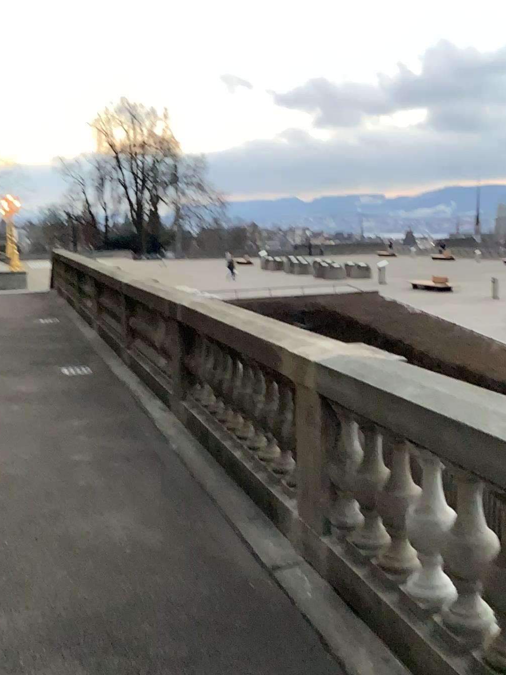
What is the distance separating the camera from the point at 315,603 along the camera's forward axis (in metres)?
3.60

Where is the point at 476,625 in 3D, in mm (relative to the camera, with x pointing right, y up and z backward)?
(769, -991, -2705)

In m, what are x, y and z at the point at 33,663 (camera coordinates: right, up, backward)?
(-0.86, -1.28, -3.14)

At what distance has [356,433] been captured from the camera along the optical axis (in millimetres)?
3660

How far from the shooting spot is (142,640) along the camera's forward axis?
130 inches

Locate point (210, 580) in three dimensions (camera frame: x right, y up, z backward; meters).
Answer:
(-0.21, -1.18, -3.87)

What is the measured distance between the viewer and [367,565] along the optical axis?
3479mm

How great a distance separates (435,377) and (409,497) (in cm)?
49

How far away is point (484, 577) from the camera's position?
2.67 metres

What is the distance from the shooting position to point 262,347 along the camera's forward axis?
4.51m

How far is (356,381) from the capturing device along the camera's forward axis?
334cm

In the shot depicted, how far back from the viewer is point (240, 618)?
11.5ft

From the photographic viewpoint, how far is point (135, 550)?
423cm
